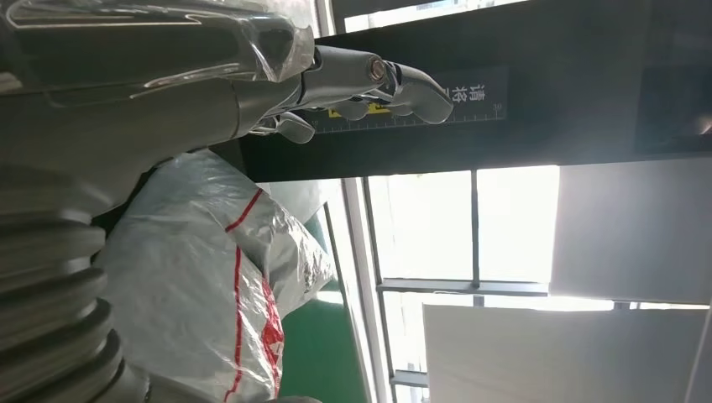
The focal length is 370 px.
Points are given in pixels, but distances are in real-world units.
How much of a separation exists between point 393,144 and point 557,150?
15.1 centimetres

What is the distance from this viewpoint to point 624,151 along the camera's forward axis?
0.31m

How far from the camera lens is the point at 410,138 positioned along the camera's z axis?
0.36 metres

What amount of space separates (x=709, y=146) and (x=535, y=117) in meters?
0.13

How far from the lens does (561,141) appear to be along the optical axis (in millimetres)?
322

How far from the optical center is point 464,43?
0.32 m

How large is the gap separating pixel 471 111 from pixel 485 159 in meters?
0.05

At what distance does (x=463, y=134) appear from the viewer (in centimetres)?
34.7

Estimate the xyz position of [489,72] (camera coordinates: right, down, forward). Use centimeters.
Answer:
(11.8, -11.7, 32.0)

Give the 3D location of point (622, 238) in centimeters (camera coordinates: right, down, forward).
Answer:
(175.1, 22.5, 236.5)

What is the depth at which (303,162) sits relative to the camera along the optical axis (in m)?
0.41

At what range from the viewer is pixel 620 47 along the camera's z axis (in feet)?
0.94

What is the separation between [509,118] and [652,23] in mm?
119

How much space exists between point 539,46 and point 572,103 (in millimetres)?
56

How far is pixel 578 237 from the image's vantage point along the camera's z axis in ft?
8.09

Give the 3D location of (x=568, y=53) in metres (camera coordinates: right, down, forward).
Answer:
(0.175, -0.125, 0.297)

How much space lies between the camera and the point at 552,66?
0.30 metres

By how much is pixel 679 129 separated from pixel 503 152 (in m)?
0.13
